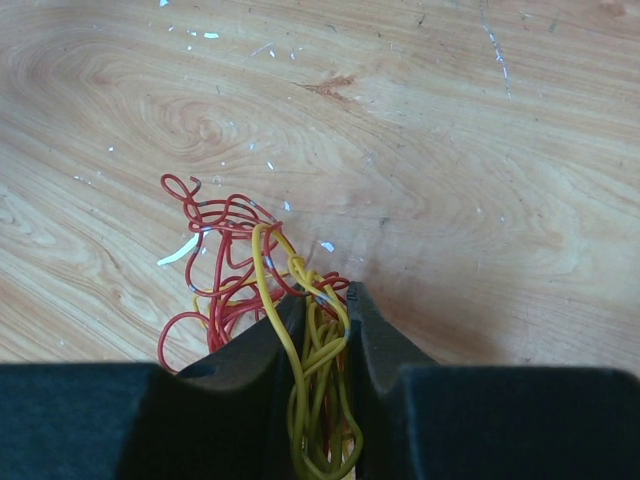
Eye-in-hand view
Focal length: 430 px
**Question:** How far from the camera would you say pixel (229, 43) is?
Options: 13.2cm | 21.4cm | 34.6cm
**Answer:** 21.4cm

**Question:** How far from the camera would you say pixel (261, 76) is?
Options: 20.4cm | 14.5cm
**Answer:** 20.4cm

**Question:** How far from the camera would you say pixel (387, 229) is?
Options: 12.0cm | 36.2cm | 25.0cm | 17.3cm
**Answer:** 17.3cm

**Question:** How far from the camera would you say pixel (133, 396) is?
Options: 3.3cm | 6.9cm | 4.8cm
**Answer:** 3.3cm

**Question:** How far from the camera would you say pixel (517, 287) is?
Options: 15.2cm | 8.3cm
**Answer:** 15.2cm

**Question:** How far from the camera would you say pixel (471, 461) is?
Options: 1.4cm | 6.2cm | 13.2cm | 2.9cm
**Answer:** 2.9cm

